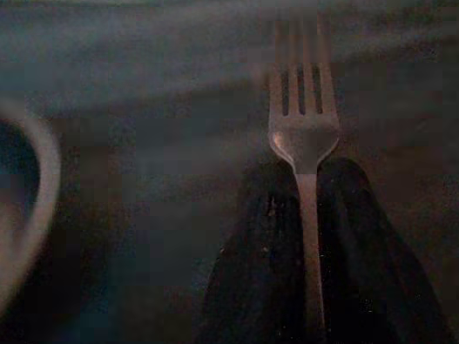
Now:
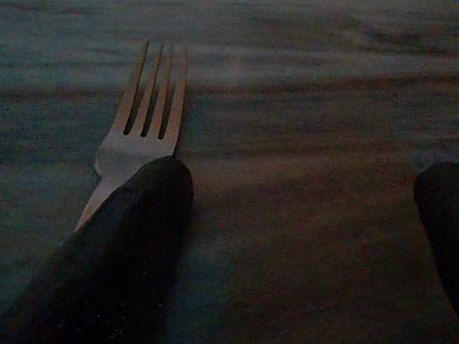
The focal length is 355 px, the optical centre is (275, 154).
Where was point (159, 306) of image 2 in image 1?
on the gripper
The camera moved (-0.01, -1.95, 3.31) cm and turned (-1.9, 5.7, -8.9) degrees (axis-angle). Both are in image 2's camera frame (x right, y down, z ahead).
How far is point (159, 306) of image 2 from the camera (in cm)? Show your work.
Match in image 1: it moves with the camera, so can't triangulate
Depth ≈ 8.0 cm
